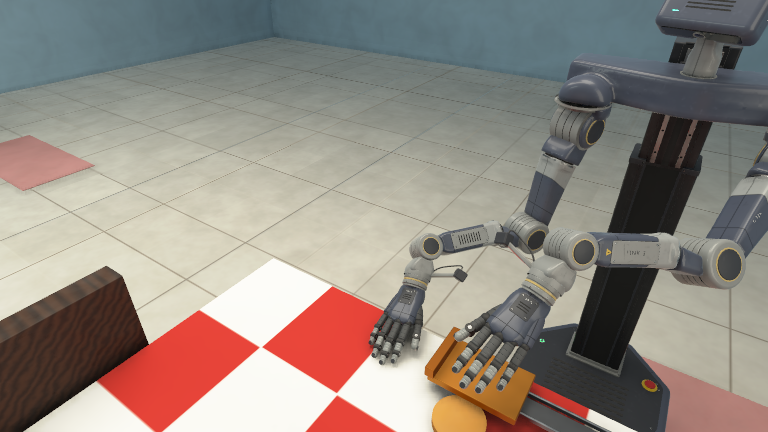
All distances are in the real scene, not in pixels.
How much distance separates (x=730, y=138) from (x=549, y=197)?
4148 mm

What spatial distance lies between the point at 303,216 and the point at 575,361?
1.841 meters

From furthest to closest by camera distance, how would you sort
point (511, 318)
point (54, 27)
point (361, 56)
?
1. point (361, 56)
2. point (54, 27)
3. point (511, 318)

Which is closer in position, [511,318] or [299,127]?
[511,318]

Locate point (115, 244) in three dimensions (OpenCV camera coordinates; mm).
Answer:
(-1570, 167, 2598)

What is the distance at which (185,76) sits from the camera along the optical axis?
5723mm

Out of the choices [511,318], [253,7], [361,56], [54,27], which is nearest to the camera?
[511,318]

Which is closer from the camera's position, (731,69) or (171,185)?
(731,69)

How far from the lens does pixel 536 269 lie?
738mm

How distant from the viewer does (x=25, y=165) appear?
3.447 m

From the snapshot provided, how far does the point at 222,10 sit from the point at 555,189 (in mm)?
7344

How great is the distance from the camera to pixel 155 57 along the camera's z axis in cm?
636.1

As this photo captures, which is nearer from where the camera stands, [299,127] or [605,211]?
[605,211]

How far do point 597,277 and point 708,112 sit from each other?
637 millimetres

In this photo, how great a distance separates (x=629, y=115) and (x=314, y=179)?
11.252 ft

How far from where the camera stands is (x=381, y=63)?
21.114ft

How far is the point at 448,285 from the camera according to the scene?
2323 mm

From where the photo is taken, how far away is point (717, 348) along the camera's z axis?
198.2cm

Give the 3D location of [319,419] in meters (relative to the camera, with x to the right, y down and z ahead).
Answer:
(-0.121, 0.381, 0.831)

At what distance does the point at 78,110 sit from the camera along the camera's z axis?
179.98 inches

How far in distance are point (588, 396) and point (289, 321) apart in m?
1.059

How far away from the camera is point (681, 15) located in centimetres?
88.0

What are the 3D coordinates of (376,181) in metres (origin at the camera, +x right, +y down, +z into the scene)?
(-0.056, -0.257, 3.308)
